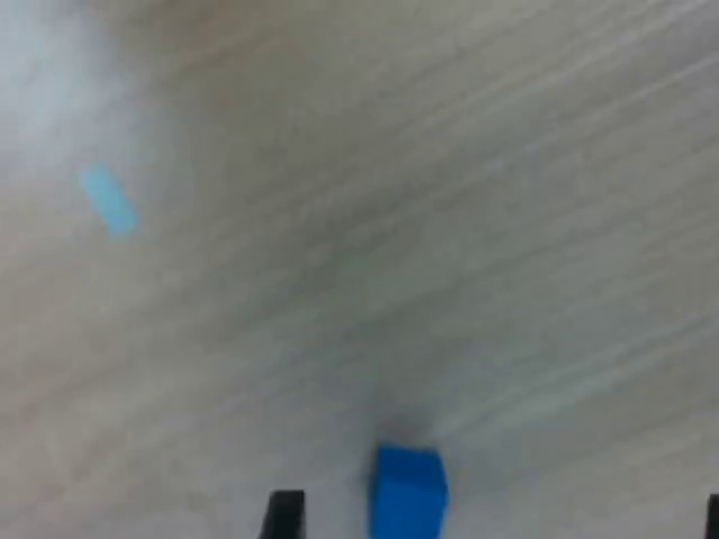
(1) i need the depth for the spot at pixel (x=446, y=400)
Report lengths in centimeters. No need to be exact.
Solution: It's roughly 27 cm from the lens.
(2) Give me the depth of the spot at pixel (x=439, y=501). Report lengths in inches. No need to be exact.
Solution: 10 in, roughly.
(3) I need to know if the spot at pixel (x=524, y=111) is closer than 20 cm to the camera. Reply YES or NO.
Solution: NO
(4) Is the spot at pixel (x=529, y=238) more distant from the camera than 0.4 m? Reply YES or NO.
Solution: NO
